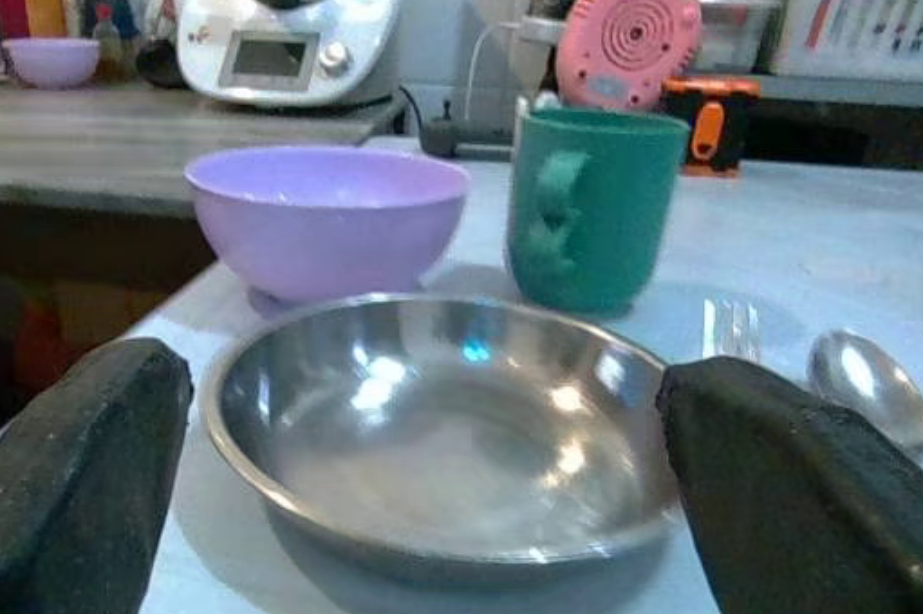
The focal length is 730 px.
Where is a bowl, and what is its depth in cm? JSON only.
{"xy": [313, 223], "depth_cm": 31.4}
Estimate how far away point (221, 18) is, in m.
0.947
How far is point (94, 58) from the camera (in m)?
1.100
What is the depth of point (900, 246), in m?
0.512
